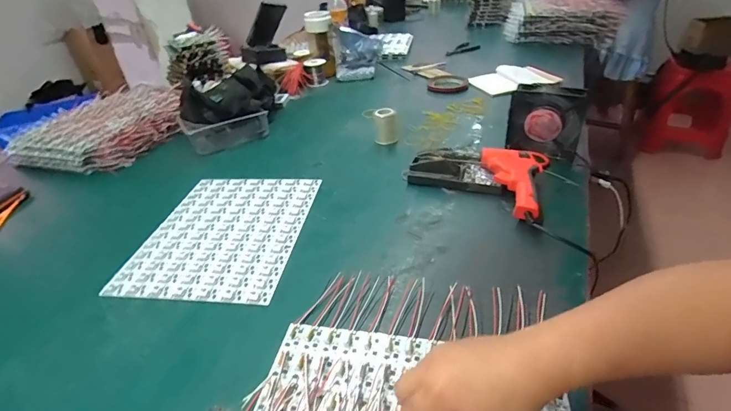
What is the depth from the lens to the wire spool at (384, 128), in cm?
79.3
